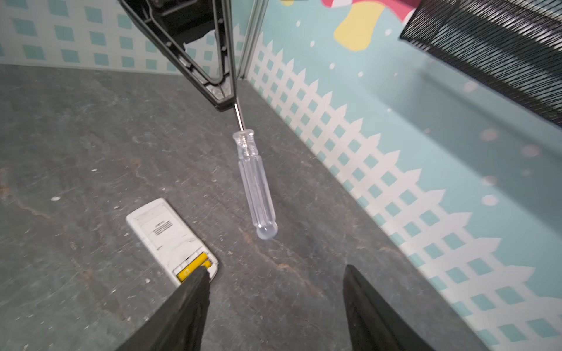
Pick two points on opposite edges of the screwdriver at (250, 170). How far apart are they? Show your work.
Real size ≈ 1.7 cm
Endpoints: (240, 173), (263, 167)
Apparent size = sqrt((263 - 240)^2 + (173 - 167)^2) = 24 px
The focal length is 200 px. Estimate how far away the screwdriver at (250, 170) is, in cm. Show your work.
Distance from the camera = focal length * real size / apparent size = 200 * 1.7 / 24 = 14.2 cm
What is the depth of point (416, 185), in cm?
47.3
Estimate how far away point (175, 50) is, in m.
0.129
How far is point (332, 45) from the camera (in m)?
0.555
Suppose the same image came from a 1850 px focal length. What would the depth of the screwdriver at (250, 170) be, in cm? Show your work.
Distance from the camera = focal length * real size / apparent size = 1850 * 1.7 / 24 = 131.0 cm
